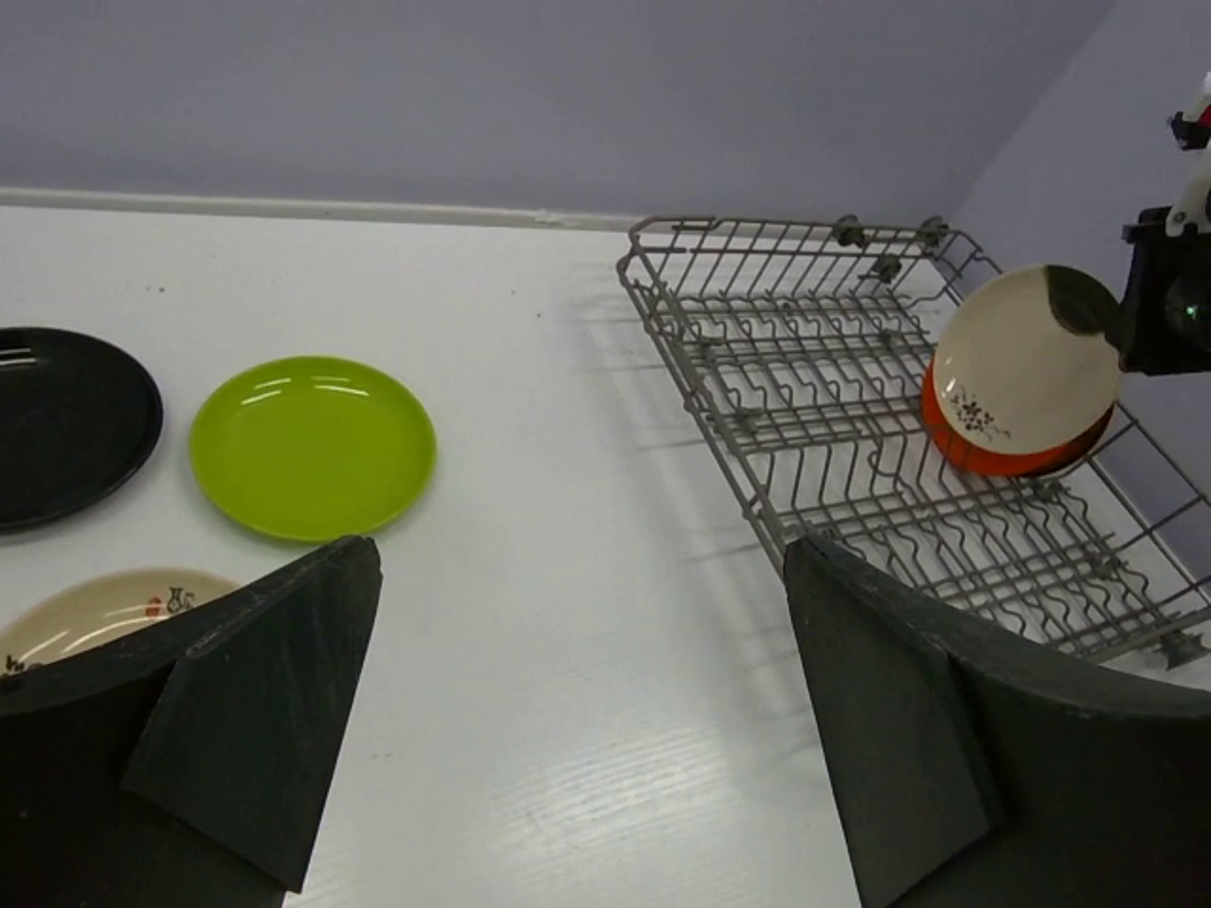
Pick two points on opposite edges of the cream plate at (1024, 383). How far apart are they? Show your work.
Physical size ≈ 14.7 cm
Edge pixels: (1014, 271), (1036, 451)
Apparent size = √((1036 - 1014)² + (451 - 271)²) = 181 px
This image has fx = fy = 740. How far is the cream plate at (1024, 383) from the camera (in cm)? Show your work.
Depth = focal length · physical size / apparent size = 740 · 14.7 / 181 = 60.1 cm
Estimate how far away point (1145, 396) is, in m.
0.772
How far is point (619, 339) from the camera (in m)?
0.654
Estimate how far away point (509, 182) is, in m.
0.718
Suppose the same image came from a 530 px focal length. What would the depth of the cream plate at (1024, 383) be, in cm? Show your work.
Depth = focal length · physical size / apparent size = 530 · 14.7 / 181 = 43.0 cm
